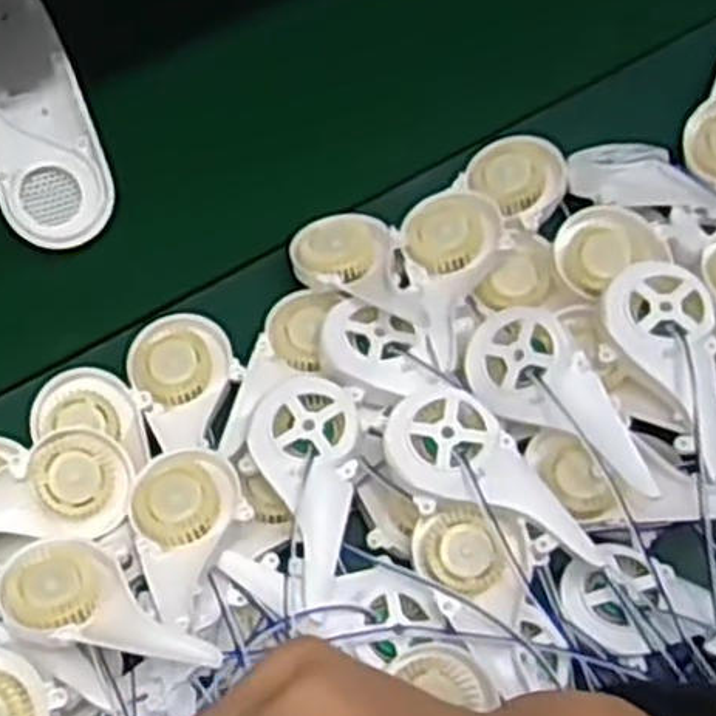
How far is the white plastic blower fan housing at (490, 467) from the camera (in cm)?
39.1
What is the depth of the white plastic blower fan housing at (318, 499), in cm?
40.3
